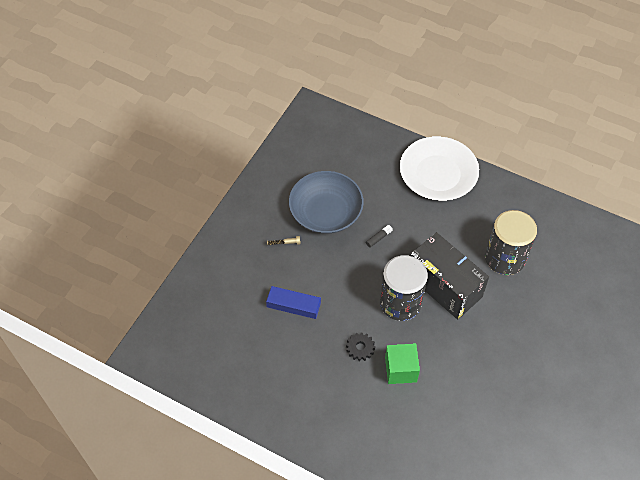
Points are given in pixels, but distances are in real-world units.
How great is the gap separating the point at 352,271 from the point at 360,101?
149.1 centimetres

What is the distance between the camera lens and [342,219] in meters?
1.706

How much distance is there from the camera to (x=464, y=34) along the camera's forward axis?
3209 millimetres

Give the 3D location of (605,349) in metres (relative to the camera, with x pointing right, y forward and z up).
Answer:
(0.495, 1.571, -0.190)

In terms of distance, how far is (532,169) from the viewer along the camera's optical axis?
9.509 ft

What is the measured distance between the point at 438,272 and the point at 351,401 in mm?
266

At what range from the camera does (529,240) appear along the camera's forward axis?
155.9cm

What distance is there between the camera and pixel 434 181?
175.3cm

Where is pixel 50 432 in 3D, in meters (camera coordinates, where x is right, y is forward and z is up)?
(-0.724, 2.433, -0.517)

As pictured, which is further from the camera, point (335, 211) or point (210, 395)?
point (335, 211)

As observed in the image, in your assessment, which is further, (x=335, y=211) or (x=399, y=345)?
(x=335, y=211)

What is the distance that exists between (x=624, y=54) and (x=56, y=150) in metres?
1.963

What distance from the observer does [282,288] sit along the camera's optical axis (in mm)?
1606

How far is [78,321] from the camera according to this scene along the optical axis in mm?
2608

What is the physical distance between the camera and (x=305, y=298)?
5.232 feet

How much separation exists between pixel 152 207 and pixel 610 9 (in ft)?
5.888

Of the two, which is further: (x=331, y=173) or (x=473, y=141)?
(x=473, y=141)
